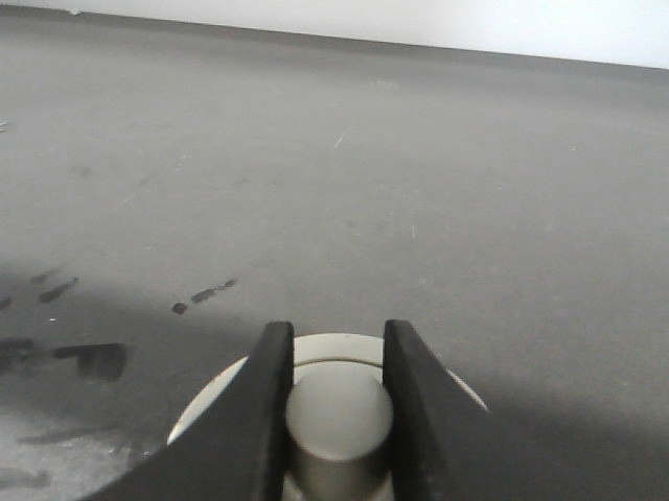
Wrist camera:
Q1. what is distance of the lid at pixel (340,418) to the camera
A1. 9.4 cm.

